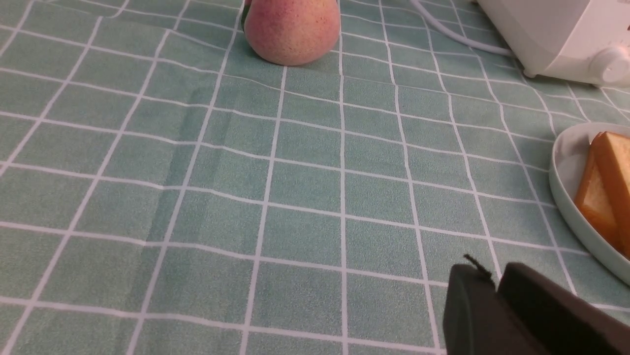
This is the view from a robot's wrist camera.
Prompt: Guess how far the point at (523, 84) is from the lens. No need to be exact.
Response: I'd say 0.46 m.

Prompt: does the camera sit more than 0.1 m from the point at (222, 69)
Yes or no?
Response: yes

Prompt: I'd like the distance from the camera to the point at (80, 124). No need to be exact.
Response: Estimated at 0.25 m.

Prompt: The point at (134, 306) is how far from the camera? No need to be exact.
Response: I'd say 0.19 m.

